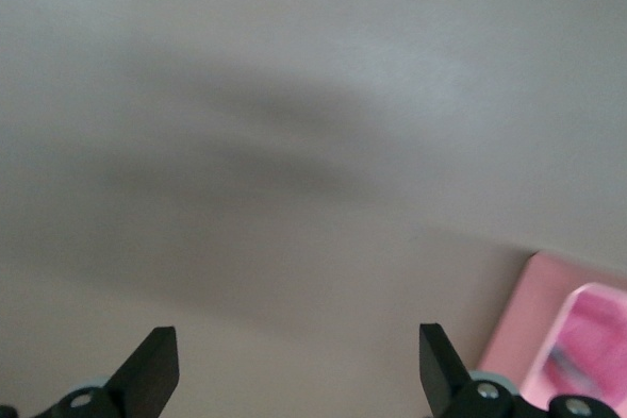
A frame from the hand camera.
For the fingers to point straight at the bin at [513, 350], how much horizontal and vertical travel is needed? I need it in inches. Answer in JSON. Use signs: + is right and up. Answer: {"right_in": 8.3, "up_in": -5.9}
Along the approach vector, what's the offset from the TCP to the bin at [513, 350]? I need it in inches. Answer in JSON. Answer: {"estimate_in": 10.0}
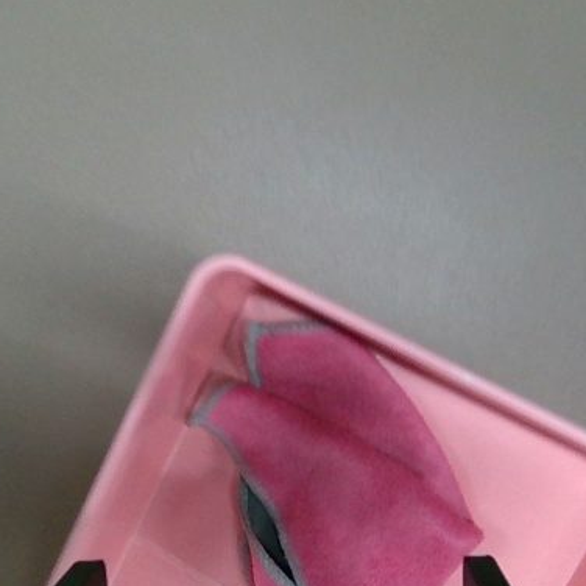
Along the approach vector, what's the offset from the TCP to the cloth at [348, 487]? I need it in inches. Answer in JSON. Answer: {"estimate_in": 4.7}
